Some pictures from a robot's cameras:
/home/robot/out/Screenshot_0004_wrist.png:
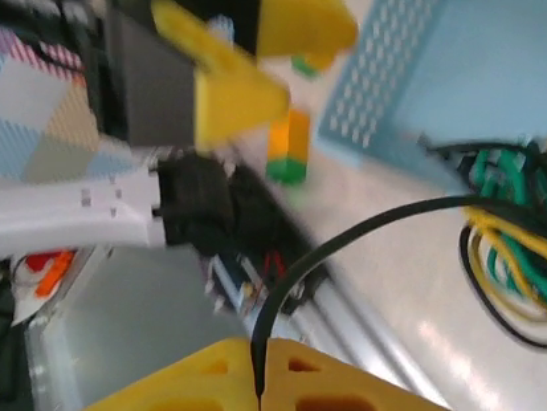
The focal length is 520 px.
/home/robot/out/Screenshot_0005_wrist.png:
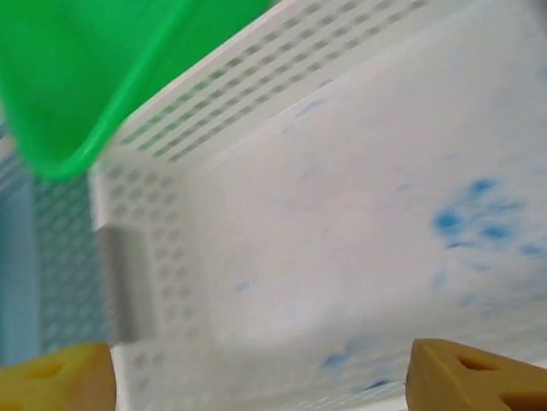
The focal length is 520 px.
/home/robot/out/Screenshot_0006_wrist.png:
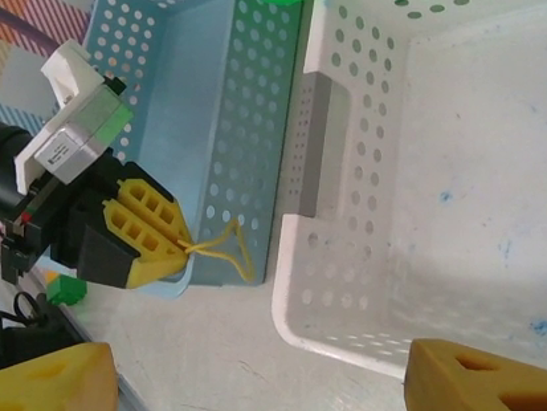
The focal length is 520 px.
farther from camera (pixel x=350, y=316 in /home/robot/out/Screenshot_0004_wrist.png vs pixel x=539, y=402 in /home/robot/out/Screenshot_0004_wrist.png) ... Pixel x=350, y=316 in /home/robot/out/Screenshot_0004_wrist.png
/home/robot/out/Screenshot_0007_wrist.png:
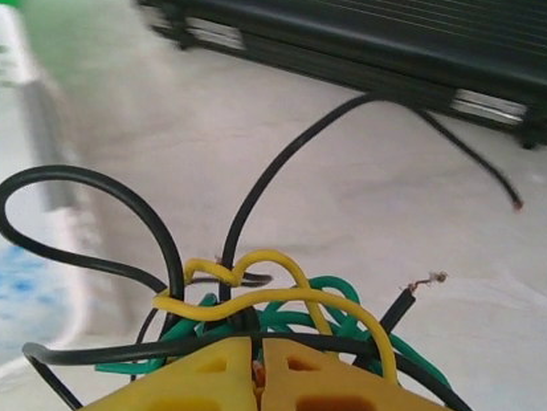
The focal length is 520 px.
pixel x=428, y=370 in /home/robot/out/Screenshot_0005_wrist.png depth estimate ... 3.3 in
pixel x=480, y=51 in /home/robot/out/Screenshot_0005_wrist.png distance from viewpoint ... 11.8 in
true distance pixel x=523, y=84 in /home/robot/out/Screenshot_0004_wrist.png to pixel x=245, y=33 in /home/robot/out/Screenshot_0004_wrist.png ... 9.9 in
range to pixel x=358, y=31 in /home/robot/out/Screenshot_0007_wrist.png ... 11.2 in
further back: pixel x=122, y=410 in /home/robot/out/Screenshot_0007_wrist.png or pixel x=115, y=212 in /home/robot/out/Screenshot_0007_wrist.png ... Pixel x=115, y=212 in /home/robot/out/Screenshot_0007_wrist.png
